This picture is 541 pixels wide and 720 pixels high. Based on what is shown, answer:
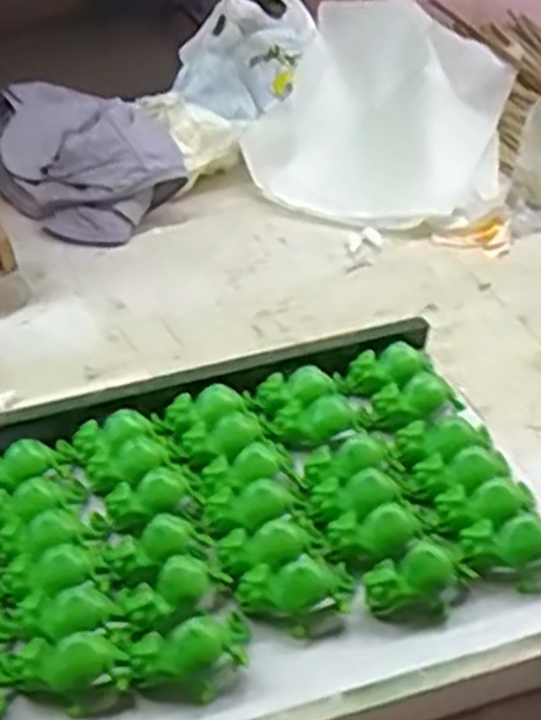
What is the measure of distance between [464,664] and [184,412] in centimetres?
35.6

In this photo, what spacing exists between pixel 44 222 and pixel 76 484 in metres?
0.497

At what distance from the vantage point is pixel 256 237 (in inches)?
45.86

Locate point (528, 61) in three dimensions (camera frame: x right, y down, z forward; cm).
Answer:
(41.9, -48.6, 159.0)

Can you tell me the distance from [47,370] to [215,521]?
0.304m

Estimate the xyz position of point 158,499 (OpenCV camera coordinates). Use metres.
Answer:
(-0.098, 0.123, 0.767)

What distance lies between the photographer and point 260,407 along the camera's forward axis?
0.888 metres

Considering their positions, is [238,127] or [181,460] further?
[238,127]

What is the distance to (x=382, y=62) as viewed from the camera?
142.6cm

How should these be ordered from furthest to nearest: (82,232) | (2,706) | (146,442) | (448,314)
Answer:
1. (82,232)
2. (448,314)
3. (146,442)
4. (2,706)

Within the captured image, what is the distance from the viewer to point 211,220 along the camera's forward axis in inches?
46.96

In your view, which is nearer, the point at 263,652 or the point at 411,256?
the point at 263,652

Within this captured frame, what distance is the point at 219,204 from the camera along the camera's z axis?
123.2 cm

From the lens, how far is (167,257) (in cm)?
112.7

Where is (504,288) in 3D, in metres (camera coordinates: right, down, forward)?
(0.270, -0.079, 1.086)

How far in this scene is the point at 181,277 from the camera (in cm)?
109.4

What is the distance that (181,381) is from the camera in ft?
2.869

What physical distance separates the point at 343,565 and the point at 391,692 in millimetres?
142

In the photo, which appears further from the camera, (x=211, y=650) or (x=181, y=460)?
(x=181, y=460)

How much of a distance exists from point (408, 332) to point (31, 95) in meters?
0.757

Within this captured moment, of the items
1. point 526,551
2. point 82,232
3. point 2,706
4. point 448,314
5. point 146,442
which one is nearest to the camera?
point 2,706

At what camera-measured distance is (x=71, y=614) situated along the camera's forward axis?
660 millimetres

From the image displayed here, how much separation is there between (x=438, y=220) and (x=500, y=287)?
13.9 cm
